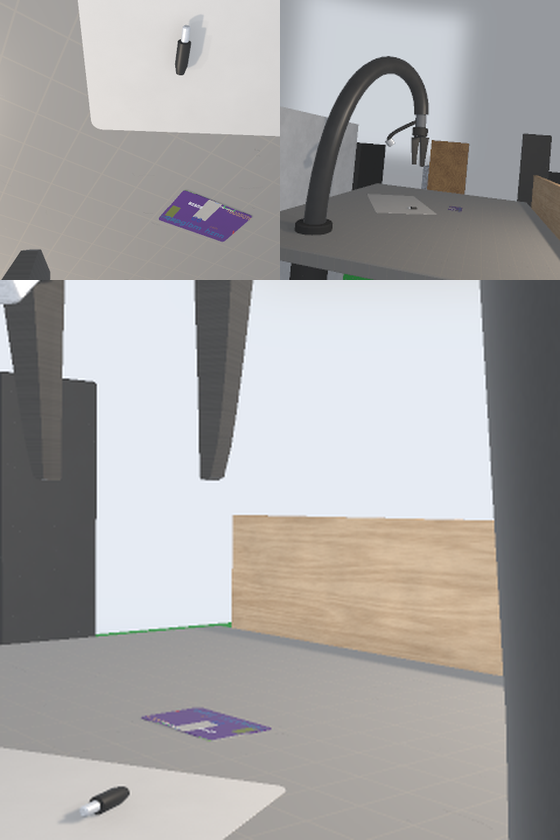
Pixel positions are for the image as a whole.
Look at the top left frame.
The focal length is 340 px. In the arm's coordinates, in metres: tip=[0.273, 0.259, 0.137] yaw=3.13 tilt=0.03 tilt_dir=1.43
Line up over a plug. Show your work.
Plug: at (183, 51)
Spot straight below the gripper: (166, 49)
Offset right in the picture ≈ 0.011 m
Offset up in the picture ≈ 0.003 m
Picture right, in the arm's axes = (cos(yaw), sin(yaw)) = (cos(3.13), sin(3.13)) = (-1.000, 0.012)
Picture up, in the arm's axes = (-sin(yaw), cos(yaw)) = (-0.012, -1.000)
Move = offset right · picture right + offset up · picture up = 0.011 · (-1.000, 0.012) + 0.003 · (-0.012, -1.000) = (-0.011, -0.003) m
New position = tip + move = (0.273, 0.259) + (-0.011, -0.003) = (0.262, 0.256) m
Length of the move = √((-0.011)² + (-0.003)²) = 0.011 m
Lined up to begin with (within 0.02 m)? 0.011 < 0.02, so yes
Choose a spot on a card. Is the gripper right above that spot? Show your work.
Card: at (204, 216)
Spot straight below the gripper: (166, 49)
Offset right in the picture ≈ 0.037 m
Offset up in the picture ≈ -0.189 m
Picture right, in the arm's axes = (cos(yaw), sin(yaw)) = (cos(3.13), sin(3.13)) = (-1.000, 0.012)
Picture up, in the arm's axes = (-sin(yaw), cos(yaw)) = (-0.012, -1.000)
Move = offset right · picture right + offset up · picture up = 0.037 · (-1.000, 0.012) + (-0.189) · (-0.012, -1.000) = (-0.035, 0.189) m
New position = tip + move = (0.273, 0.259) + (-0.035, 0.189) = (0.238, 0.448) m
Length of the move = √((-0.035)² + 0.189²) = 0.192 m
Lined up (within 0.02 m)? 0.192 ≥ 0.02, so no
